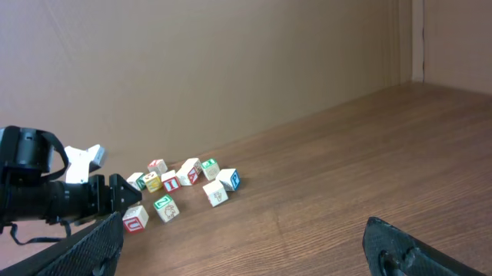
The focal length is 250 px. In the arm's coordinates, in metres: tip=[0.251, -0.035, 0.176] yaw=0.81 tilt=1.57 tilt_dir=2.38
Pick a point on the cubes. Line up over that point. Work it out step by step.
Cubes: pixel (184, 173)
Spot straight below the gripper: below the picture
Gap right in the picture ~ -0.177 m
Gap up in the picture ~ 0.359 m
Picture right, in the arm's axes = (cos(yaw), sin(yaw)) = (cos(0.81), sin(0.81)) = (0.689, 0.724)
Picture up, in the arm's axes = (-sin(yaw), cos(yaw)) = (-0.724, 0.689)
Move = gap right * picture right + gap up * picture up = -0.177 * (0.689, 0.724) + 0.359 * (-0.724, 0.689) = (-0.382, 0.119) m
Target = tip + move = (0.251, -0.035) + (-0.382, 0.119) = (-0.131, 0.084) m
Distance to move = sqrt((-0.382)**2 + 0.119**2) = 0.400 m
Lined up already (within 0.02 m)? 0.400 >= 0.02, so no
